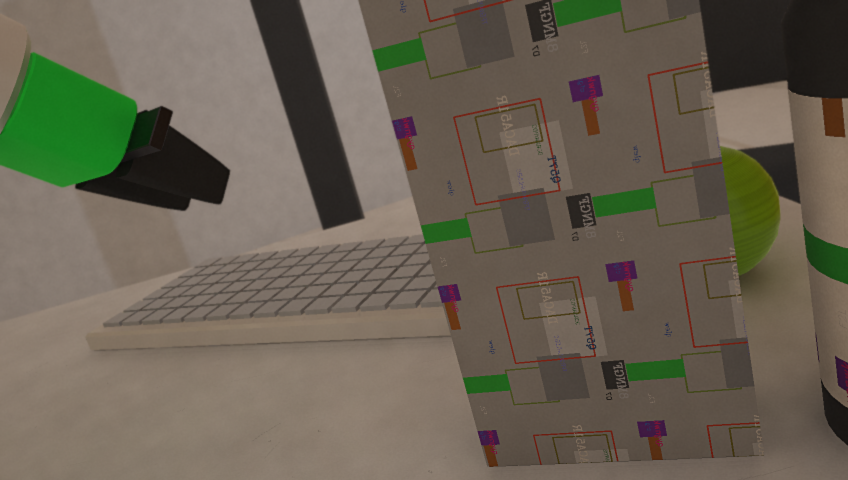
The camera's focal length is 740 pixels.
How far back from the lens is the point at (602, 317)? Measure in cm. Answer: 23.5 cm
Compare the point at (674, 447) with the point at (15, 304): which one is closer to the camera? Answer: the point at (674, 447)
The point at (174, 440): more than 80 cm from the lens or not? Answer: no
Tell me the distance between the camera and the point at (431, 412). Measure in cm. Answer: 31.6 cm
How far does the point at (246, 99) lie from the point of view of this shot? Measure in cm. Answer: 363.9 cm
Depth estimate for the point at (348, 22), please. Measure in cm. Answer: 370.3 cm
